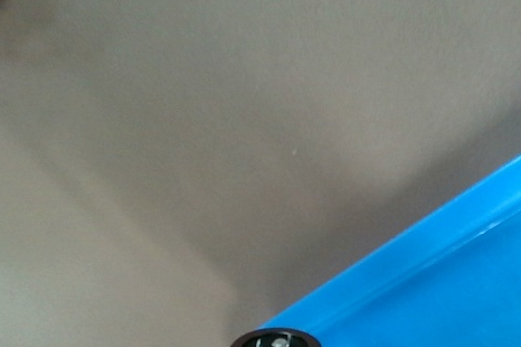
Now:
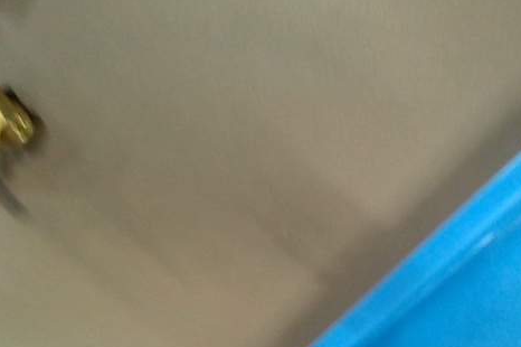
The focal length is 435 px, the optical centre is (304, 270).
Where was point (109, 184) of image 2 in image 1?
[86, 58]
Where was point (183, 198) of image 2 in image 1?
[177, 90]
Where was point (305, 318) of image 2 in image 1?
[304, 258]
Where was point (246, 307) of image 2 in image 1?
[236, 235]
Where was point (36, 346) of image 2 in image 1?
out of view
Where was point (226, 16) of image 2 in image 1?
out of view
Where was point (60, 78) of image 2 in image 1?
out of view
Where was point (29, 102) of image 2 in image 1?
out of view
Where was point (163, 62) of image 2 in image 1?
out of view
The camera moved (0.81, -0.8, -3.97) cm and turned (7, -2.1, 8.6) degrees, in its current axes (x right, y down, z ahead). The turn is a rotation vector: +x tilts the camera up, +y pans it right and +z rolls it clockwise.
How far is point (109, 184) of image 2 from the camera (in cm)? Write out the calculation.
In image 1: (86, 58)
Lens distortion: small
With the camera's turn undone = (86, 58) rotated by (-7, 2.1, -8.6) degrees = (91, 154)
Disparity in y = 154 - 184 = -30 px
Pixels from centre = 154 - 270 = -116 px
Depth = (focal length × move down - pixels from centre × move ahead) / disparity = (435 × (-0.8) - (-116) × (-3.97)) / (-30) = (-348 - 460.52) / (-30) = -808.52 / (-30) = 27.0 cm
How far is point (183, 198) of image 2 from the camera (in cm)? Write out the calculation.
In image 1: (177, 90)
Lens distortion: small
With the camera's turn undone = (177, 90) rotated by (-7, 2.1, -8.6) degrees = (178, 169)
Disparity in y = 169 - 198 = -29 px
Pixels from centre = 169 - 270 = -101 px
Depth = (focal length × move down - pixels from centre × move ahead) / disparity = (435 × (-0.8) - (-101) × (-3.97)) / (-29) = (-348 - 400.97) / (-29) = -748.97 / (-29) = 25.8 cm
